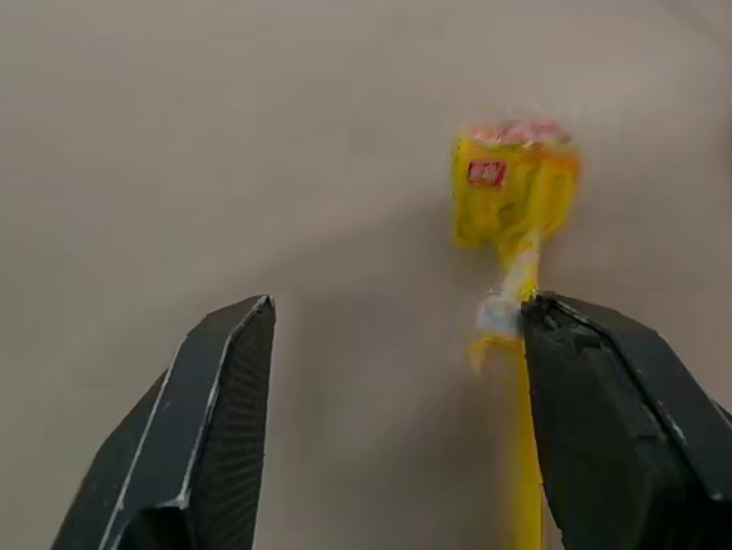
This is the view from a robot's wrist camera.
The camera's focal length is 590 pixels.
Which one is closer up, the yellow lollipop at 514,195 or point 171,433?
Point 171,433
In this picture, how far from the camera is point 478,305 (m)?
0.116 meters
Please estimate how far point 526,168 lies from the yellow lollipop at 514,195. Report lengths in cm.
0.5 centimeters
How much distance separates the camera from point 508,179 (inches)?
4.4 inches
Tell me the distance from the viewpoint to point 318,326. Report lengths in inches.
4.5 inches
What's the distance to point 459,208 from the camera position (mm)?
118 millimeters
